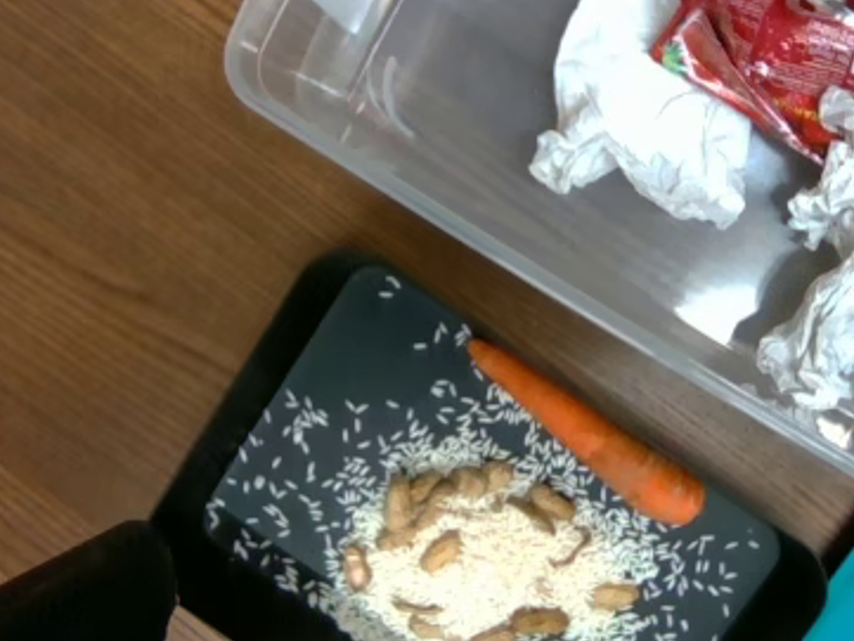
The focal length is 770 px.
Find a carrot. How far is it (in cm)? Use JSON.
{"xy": [639, 471], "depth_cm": 34.4}
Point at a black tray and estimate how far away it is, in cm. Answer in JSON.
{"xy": [356, 306], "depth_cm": 37.3}
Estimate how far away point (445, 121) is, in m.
0.363
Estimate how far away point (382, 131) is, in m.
0.361
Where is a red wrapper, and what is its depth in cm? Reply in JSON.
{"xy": [765, 43], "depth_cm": 30.9}
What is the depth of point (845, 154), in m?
0.307
